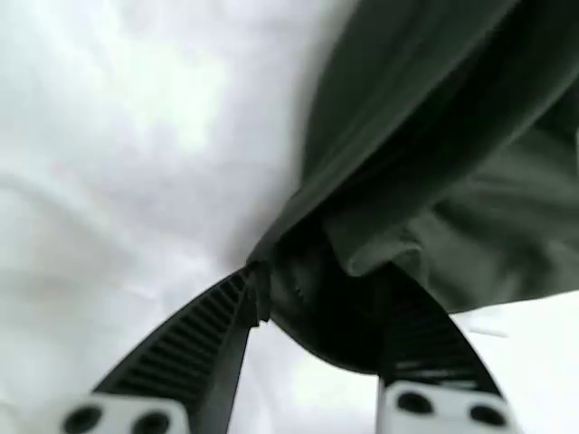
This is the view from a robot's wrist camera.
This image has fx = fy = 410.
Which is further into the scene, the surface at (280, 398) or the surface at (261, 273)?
The surface at (280, 398).

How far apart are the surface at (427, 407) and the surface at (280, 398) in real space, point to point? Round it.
About 0.11 meters.

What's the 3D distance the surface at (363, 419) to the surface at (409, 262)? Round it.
About 0.09 meters.

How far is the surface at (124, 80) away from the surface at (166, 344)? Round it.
About 0.07 meters.

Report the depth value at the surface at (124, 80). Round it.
About 0.11 meters.

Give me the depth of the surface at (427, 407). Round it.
About 0.07 meters.

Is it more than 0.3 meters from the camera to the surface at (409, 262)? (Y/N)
N.

